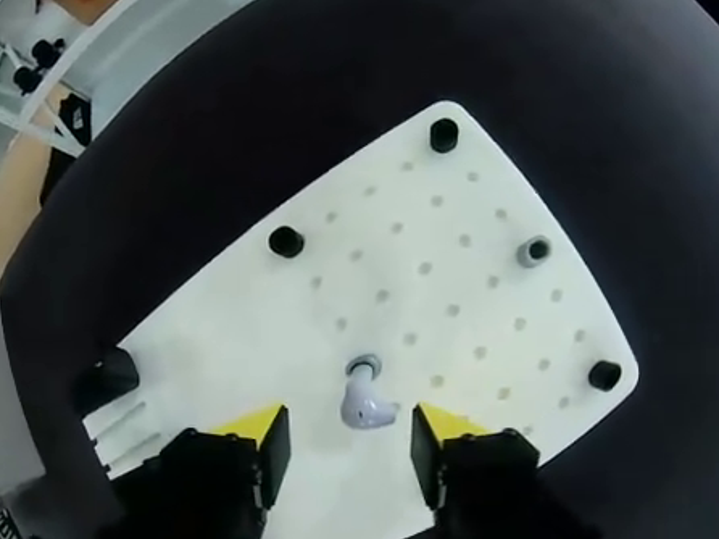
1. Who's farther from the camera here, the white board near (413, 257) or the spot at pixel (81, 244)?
The spot at pixel (81, 244)
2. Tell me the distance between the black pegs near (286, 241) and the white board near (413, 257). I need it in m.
0.052 meters
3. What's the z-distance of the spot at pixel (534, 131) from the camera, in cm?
13.9 centimeters
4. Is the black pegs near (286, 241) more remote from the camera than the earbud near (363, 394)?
Yes
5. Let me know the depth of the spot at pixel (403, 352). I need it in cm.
13.1 centimeters
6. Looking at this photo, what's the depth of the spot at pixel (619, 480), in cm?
10.5 centimeters
